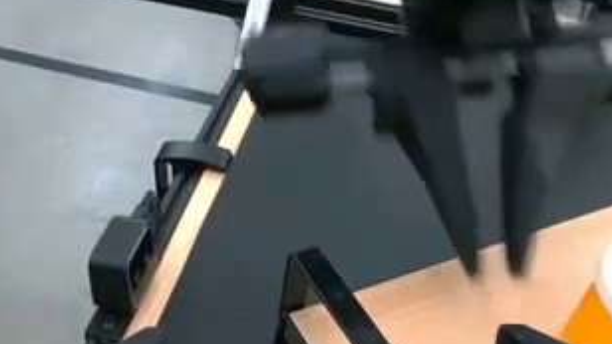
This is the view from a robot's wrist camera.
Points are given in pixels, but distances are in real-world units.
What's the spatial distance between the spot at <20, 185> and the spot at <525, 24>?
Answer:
172cm
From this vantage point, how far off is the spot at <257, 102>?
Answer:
26cm
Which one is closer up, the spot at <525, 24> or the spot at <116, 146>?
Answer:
the spot at <525, 24>
